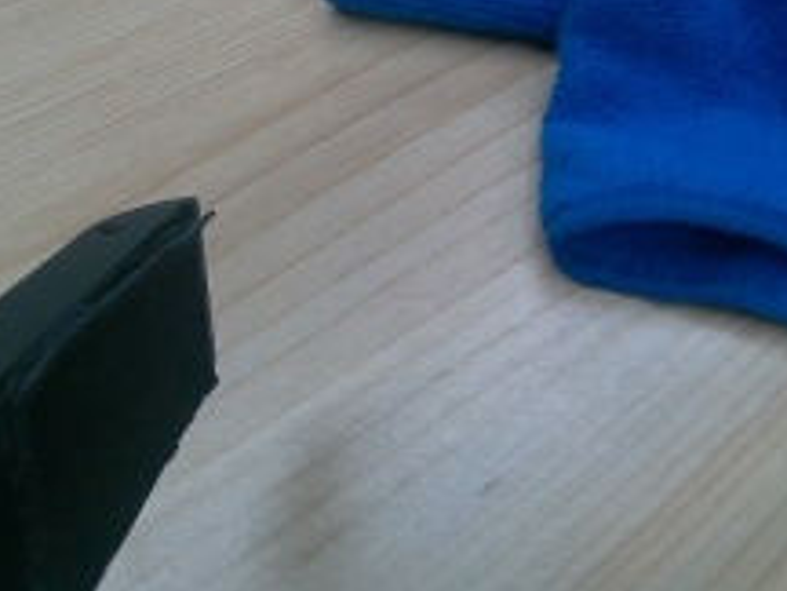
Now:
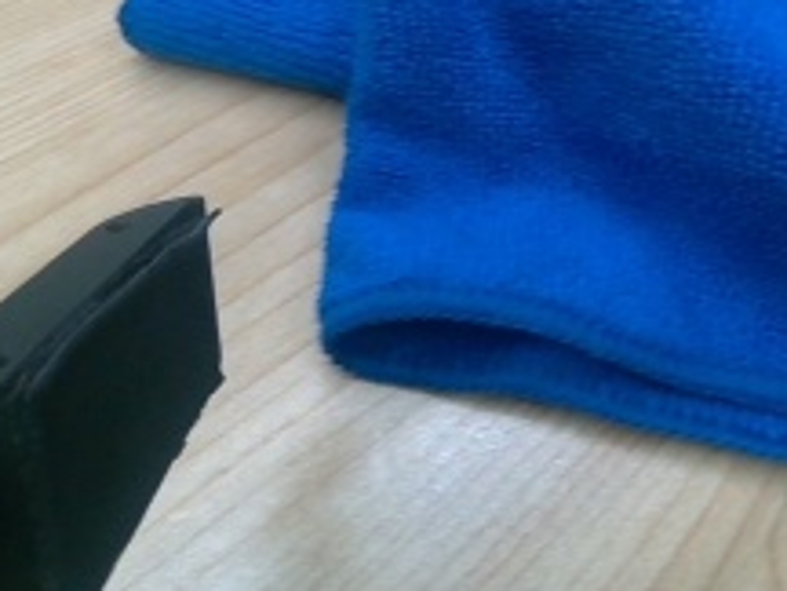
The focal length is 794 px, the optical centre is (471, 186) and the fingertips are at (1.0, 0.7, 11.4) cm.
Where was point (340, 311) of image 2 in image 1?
[575, 213]
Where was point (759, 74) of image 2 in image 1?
out of view
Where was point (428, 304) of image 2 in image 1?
[666, 208]
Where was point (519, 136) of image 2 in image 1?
[732, 58]
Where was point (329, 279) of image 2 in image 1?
[553, 189]
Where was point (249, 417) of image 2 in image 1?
[469, 323]
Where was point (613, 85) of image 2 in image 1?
out of view
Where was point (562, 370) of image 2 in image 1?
[777, 284]
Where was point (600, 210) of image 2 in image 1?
out of view
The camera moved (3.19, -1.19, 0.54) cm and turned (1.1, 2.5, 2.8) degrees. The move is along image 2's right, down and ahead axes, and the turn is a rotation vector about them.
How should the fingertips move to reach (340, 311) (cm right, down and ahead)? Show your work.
In image 1: (575, 213)
Lens distortion: small
Without the rotation = (575, 213) rotated by (-1.1, -2.5, -2.8) degrees = (542, 224)
Shift in x = 542 - 340 = 202 px
Pixels from centre = 542 - 471 = 71 px
Depth = (focal length * move right - pixels from centre * move ahead) / shift = (794 * 3.19 - 71 * 0.54) / 202 = (2532.86 - 38.34) / 202 = 2494.52 / 202 = 12.3 cm
Right of the camera = (x - centre x) * depth / focal length = (340 - 471) * 12.3 / 794 = -2.0 cm
Down from the camera = (y - centre y) * depth / focal length = (311 - 186) * 12.3 / 794 = 1.9 cm
Offset = (right, down, depth) - fingertips = (-2.0, 1.9, 12.3) - (1.0, 0.7, 11.4) = (-3.0, 1.2, 0.9) cm
Between the fingers? maybe
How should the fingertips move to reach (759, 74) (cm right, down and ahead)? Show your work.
In image 1: out of view, so can't triangulate
Depth ≈ 12.4 cm
Right of the camera = (x - centre x) * depth / focal length = (759 - 471) * 12.4 / 794 = 4.5 cm
Down from the camera = (y - centre y) * depth / focal length = (74 - 186) * 12.4 / 794 = -1.7 cm
Offset = (right, down, depth) - fingertips = (4.5, -1.7, 12.4) - (1.0, 0.7, 11.4) = (3.5, -2.4, 1.0) cm
Between the fingers? no
